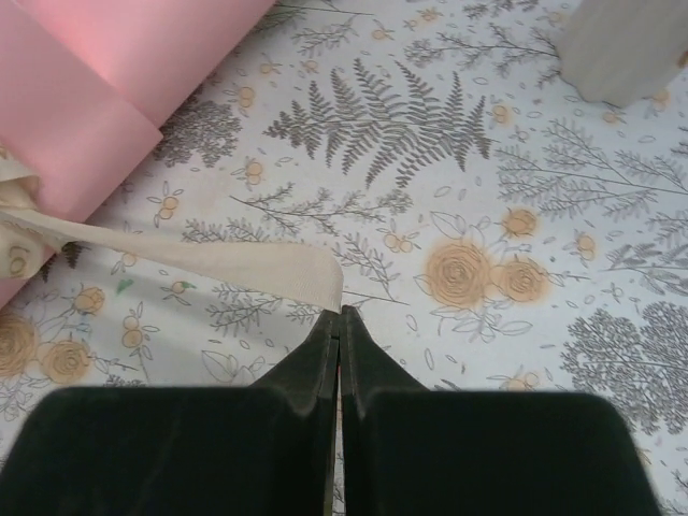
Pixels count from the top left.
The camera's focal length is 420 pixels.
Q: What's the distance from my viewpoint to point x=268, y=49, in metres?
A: Approximately 0.311 metres.
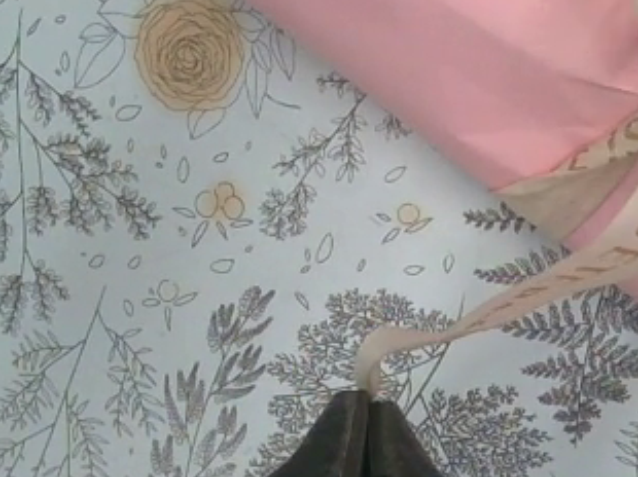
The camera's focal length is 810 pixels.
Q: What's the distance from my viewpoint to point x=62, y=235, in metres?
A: Approximately 0.309 metres.
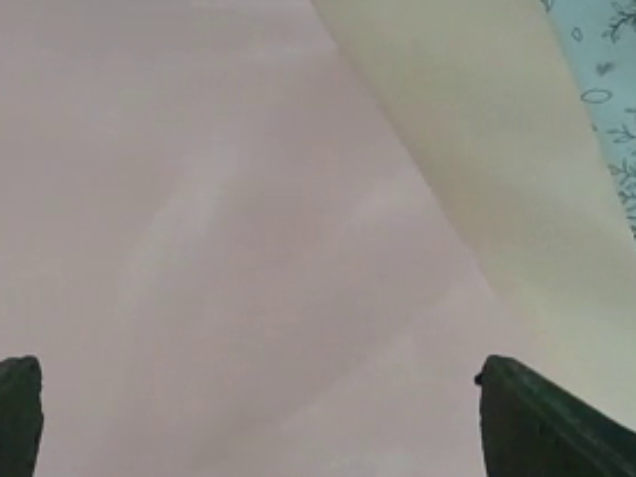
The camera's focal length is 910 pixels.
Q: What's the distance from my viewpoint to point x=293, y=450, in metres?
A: Approximately 0.302 metres.
